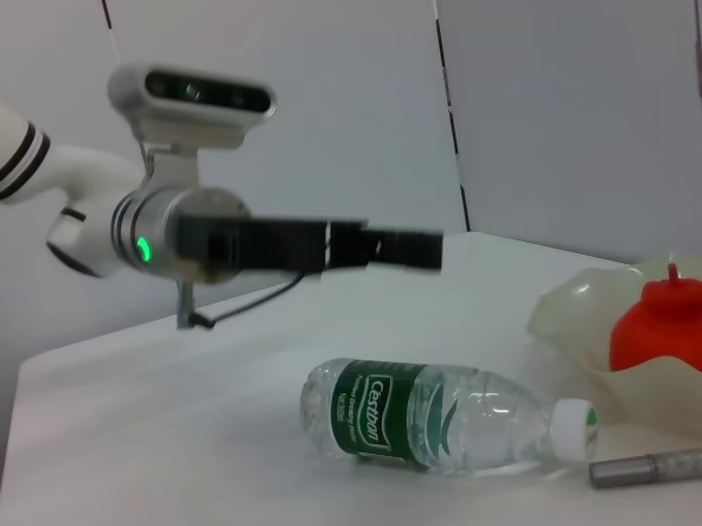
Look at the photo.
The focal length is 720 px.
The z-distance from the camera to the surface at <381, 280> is 86.8 cm.
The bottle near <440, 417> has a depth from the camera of 40.1 cm.
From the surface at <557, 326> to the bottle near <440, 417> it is 14.4 cm.
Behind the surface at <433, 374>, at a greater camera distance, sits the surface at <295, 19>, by 45.9 cm.
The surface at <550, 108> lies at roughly 78.9 cm from the camera.
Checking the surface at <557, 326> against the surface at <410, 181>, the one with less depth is the surface at <557, 326>.
